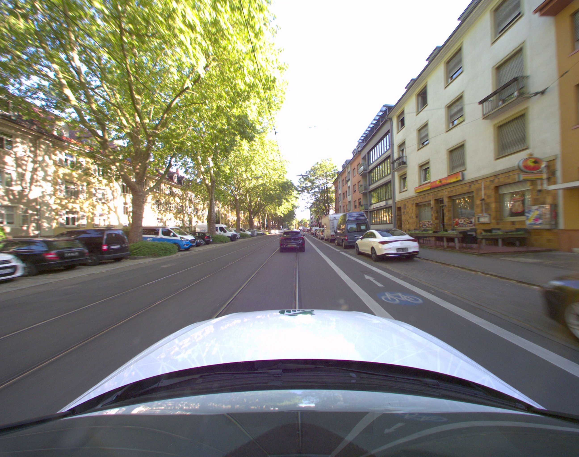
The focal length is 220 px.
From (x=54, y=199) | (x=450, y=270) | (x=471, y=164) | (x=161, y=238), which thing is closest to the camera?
(x=450, y=270)

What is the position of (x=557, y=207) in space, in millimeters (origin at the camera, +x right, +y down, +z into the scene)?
(10908, -793, 8939)

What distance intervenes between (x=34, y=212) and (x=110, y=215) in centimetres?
774

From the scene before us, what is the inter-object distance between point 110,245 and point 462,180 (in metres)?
20.5

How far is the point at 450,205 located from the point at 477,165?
10.6 feet

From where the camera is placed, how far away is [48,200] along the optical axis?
19.5m

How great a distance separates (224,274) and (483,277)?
25.5 ft

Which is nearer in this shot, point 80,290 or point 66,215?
point 80,290

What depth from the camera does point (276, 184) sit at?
4104 centimetres

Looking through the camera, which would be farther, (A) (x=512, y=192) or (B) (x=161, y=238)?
(B) (x=161, y=238)

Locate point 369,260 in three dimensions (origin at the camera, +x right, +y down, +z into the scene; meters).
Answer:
(3.59, 1.55, 10.19)

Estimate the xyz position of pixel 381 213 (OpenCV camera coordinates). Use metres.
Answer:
(11.17, -1.70, 27.41)

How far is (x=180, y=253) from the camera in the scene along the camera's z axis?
52.4 feet

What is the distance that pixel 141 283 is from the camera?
6539 millimetres

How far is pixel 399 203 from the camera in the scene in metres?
22.4

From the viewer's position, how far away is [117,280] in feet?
23.4

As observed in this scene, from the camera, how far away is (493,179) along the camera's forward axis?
11.8m

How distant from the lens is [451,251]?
34.8ft

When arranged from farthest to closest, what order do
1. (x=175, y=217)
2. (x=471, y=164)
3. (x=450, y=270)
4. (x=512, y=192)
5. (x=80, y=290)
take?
1. (x=175, y=217)
2. (x=471, y=164)
3. (x=512, y=192)
4. (x=450, y=270)
5. (x=80, y=290)

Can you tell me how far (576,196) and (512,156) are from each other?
3.33m

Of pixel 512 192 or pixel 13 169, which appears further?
pixel 13 169

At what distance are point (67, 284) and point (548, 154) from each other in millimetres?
18989

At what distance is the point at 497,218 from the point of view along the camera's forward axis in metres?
11.7
